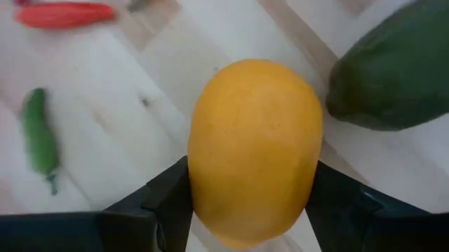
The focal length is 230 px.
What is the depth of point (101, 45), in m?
0.147
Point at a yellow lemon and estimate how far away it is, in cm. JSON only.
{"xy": [254, 151], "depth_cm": 8.0}
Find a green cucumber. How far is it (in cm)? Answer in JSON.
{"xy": [396, 70], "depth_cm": 8.7}
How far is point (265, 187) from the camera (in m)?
0.082
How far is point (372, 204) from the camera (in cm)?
6.2
